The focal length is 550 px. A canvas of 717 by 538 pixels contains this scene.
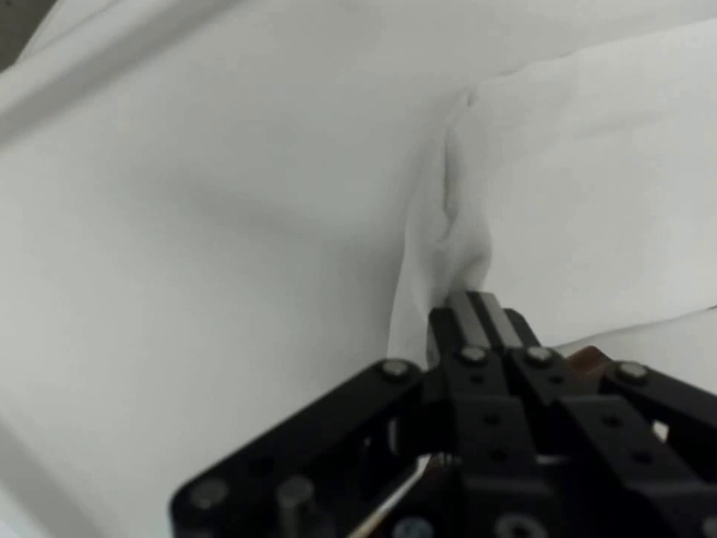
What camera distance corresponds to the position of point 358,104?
0.258m

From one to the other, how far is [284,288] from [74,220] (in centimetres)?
10.5

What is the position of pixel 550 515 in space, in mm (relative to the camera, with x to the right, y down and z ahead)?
(26, 33, 73)

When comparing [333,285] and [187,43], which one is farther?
[333,285]

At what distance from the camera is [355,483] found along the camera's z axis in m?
0.109

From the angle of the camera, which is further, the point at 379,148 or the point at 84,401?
the point at 84,401

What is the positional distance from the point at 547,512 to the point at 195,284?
0.760ft

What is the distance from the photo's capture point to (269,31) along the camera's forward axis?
0.809ft

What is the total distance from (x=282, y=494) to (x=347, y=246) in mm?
197

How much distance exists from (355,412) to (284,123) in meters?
0.183

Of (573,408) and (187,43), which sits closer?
(573,408)

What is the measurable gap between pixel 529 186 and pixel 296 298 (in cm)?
13.0

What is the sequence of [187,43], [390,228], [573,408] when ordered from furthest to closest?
[390,228] → [187,43] → [573,408]

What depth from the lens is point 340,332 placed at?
29.0 cm

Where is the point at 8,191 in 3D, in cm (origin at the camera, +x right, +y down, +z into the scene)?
(-16.3, -3.6, 25.9)

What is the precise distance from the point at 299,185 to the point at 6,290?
153mm

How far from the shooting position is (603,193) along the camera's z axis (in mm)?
272

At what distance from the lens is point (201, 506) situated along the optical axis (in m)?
0.083

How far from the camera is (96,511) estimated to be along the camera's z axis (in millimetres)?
310

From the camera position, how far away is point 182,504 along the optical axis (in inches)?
3.29

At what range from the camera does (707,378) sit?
0.316 meters

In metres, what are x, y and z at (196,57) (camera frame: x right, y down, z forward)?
(-0.073, -0.095, 0.248)

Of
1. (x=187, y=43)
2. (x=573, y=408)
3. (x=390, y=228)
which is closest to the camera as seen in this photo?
(x=573, y=408)
